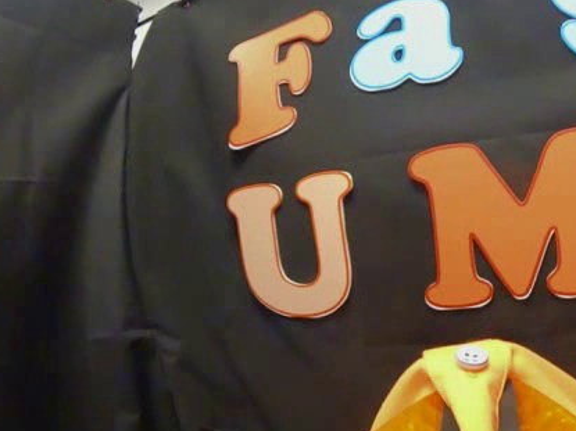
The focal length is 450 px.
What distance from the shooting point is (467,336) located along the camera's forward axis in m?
0.722

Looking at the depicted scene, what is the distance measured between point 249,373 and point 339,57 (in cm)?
84.5

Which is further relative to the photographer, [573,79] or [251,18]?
[251,18]

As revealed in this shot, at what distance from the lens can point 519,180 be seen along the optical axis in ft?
2.204

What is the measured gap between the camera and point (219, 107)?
3.584 ft

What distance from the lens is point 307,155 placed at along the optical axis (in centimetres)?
92.5

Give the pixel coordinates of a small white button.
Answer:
(471, 356)

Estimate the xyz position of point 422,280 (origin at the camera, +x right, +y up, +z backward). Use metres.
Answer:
(0.236, -0.136, -0.770)

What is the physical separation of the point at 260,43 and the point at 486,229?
745 mm

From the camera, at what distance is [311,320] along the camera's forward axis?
0.911 metres

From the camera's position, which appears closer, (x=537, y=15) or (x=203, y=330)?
(x=537, y=15)

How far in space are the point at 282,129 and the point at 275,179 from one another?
4.88 inches

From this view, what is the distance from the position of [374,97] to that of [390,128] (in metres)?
0.088

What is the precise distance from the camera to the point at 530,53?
67.2 cm

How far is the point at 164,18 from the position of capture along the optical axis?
1272mm

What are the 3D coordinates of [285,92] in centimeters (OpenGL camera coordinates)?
(-2.1, 31.2, -98.3)

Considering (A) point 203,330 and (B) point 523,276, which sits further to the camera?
(A) point 203,330

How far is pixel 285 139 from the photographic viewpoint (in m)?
0.964
